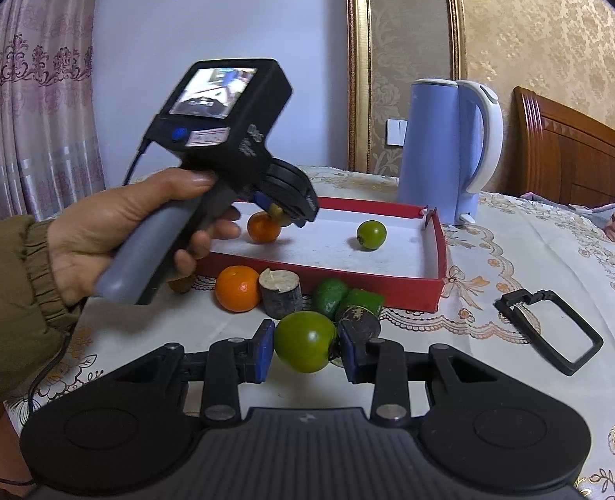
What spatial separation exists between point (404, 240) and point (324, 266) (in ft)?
0.384

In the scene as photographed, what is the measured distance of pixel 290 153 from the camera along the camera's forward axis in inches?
44.15

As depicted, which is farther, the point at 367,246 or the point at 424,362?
the point at 367,246

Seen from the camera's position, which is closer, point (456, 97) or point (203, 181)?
point (203, 181)

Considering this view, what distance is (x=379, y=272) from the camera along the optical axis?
295 mm

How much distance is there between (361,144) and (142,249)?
0.879m

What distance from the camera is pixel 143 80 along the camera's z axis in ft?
3.442

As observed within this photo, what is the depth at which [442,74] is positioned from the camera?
72.3cm

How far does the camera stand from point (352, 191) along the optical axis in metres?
0.562

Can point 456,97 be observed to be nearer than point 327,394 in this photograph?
No

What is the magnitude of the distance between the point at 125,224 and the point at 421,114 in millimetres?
412

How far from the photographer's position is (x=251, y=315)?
0.246 meters

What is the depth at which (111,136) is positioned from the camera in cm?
117.0

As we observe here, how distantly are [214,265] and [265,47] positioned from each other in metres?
1.070

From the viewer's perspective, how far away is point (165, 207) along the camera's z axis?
163mm

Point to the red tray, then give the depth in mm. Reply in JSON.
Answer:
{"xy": [440, 246], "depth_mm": 284}

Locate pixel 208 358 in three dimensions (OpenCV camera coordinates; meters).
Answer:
(-0.030, 0.032, 0.080)

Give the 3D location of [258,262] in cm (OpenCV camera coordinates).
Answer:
(-4.5, 1.1, 26.2)
